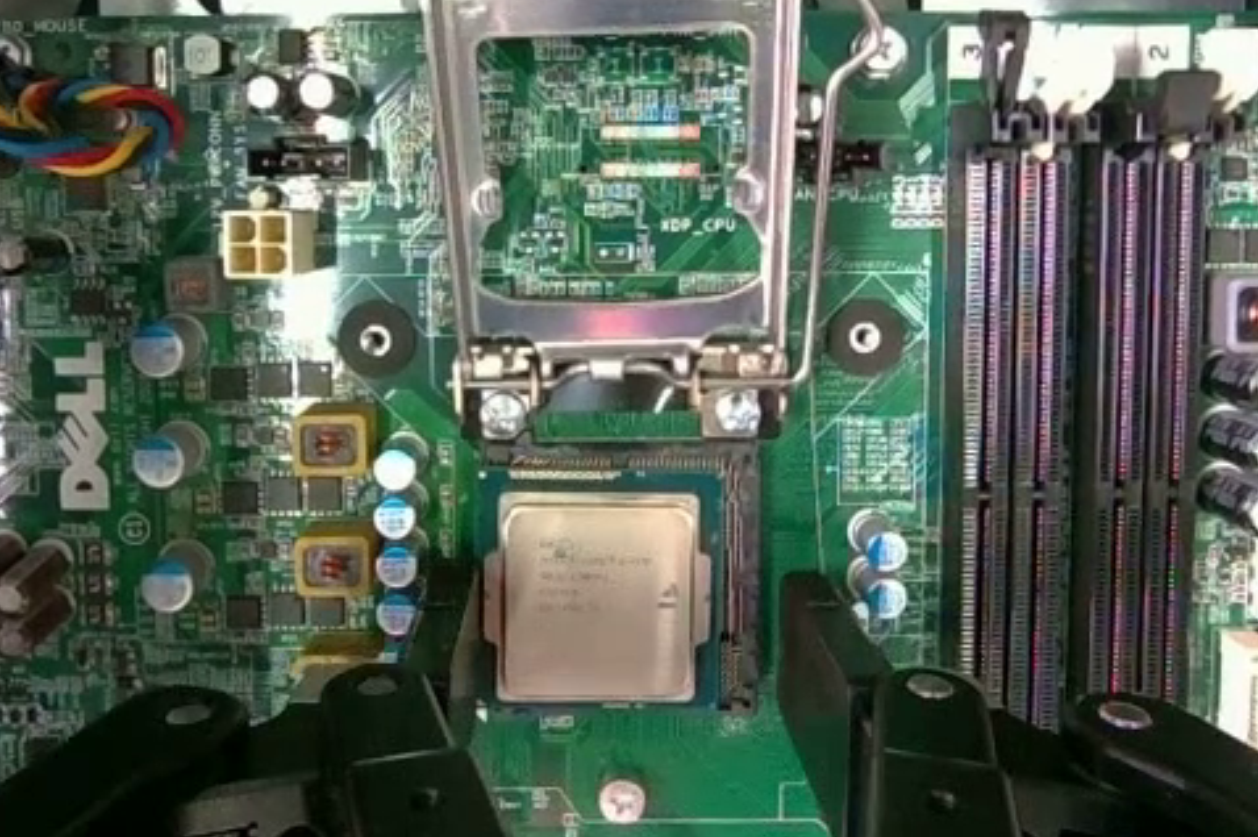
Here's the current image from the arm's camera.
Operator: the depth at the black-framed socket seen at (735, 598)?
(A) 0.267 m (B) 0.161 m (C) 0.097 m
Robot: B
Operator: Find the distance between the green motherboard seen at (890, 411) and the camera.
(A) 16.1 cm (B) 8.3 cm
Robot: A
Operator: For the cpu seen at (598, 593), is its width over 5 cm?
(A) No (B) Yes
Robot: A
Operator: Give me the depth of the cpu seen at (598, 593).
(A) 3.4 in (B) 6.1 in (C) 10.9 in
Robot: B
